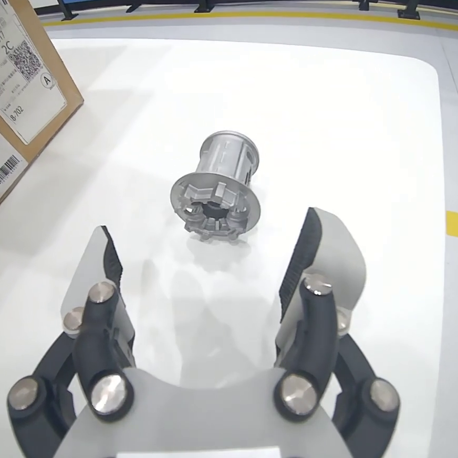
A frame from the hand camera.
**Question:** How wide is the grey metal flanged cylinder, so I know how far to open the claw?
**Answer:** It measures about 0.048 meters.

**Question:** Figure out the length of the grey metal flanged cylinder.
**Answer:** Approximately 0.074 meters.

